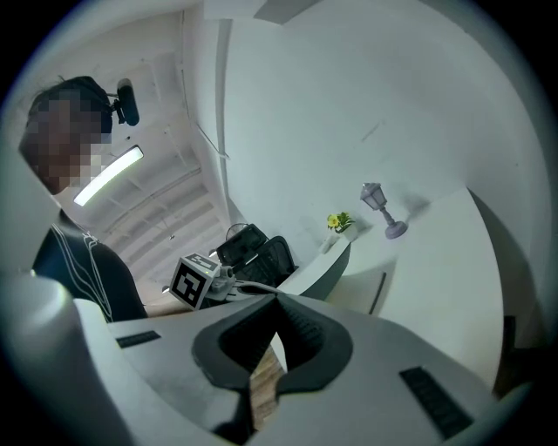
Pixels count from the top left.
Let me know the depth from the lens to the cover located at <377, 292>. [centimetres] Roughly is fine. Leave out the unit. 21
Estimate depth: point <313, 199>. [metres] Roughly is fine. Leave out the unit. 0.73
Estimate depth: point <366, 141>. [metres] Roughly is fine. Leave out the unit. 0.36
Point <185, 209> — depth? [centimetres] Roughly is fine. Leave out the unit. 362
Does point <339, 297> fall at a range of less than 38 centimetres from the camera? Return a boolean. true
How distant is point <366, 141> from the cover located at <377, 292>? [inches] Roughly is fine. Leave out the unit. 18
